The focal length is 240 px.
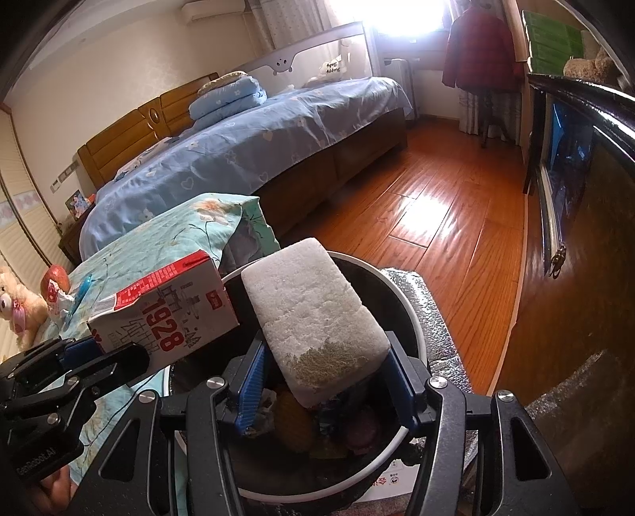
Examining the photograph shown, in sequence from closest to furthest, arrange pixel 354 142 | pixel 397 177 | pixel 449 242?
pixel 449 242 → pixel 354 142 → pixel 397 177

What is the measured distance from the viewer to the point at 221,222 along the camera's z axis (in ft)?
1.119

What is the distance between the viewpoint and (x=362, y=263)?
0.199 m

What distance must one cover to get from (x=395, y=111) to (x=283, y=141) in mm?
902

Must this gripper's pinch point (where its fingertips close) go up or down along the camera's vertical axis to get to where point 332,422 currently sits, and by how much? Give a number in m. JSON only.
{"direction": "down", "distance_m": 0.114}

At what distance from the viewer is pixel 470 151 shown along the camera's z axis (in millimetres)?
1296

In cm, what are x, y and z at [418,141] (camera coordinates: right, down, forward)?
(70.4, -95.3, 150.4)

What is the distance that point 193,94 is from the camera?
1864mm

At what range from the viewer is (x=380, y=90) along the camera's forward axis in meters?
1.023

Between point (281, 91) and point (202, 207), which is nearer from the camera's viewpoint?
point (202, 207)

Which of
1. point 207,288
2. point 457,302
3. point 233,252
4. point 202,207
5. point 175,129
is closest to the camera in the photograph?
point 207,288

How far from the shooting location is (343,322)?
10.3 cm

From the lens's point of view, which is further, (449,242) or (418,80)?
(418,80)

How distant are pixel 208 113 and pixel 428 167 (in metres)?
1.509

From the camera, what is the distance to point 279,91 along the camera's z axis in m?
1.791

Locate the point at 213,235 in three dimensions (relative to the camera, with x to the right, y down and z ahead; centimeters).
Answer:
(-15.0, -5.0, 31.2)

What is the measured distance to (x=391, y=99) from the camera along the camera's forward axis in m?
1.098

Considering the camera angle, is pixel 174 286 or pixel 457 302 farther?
pixel 457 302

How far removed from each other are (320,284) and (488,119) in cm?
218.0

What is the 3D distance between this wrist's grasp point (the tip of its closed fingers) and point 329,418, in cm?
13.7

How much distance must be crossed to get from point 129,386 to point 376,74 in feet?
5.949

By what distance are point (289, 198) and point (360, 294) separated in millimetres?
753

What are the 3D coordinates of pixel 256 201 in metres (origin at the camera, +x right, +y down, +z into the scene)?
(-0.121, -0.130, 0.425)

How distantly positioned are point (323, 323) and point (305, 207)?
0.929 meters

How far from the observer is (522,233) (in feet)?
2.434

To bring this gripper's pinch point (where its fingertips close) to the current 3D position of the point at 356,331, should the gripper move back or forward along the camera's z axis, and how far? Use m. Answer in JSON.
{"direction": "back", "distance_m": 0.029}

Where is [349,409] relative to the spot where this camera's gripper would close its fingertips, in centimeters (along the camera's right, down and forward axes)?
(2.6, 10.1, 8.9)
